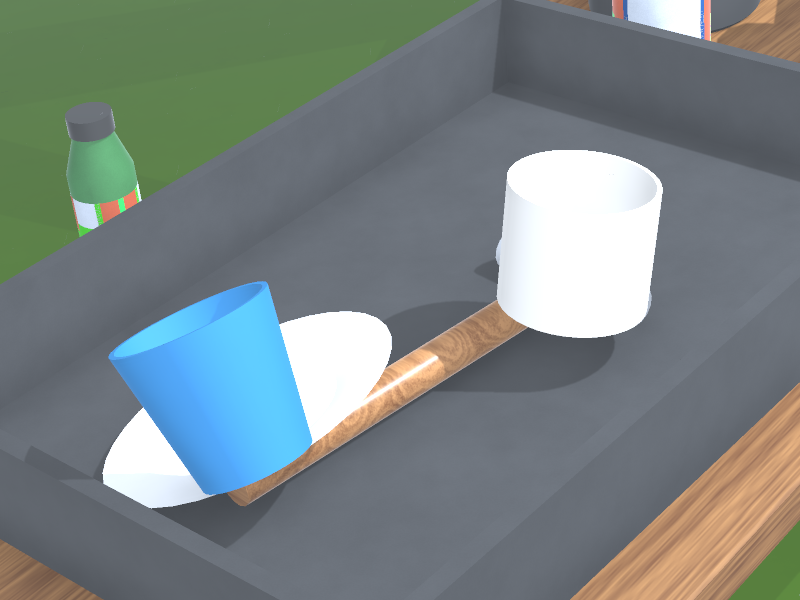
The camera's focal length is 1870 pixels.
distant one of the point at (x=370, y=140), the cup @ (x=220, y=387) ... The point at (x=370, y=140).
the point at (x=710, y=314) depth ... 45.8 inches.
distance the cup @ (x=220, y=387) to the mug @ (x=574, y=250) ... 9.4 inches.
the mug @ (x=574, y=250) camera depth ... 41.9 inches.
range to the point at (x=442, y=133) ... 55.0 inches.
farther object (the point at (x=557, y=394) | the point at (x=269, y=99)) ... The point at (x=269, y=99).
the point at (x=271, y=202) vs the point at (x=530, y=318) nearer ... The point at (x=530, y=318).
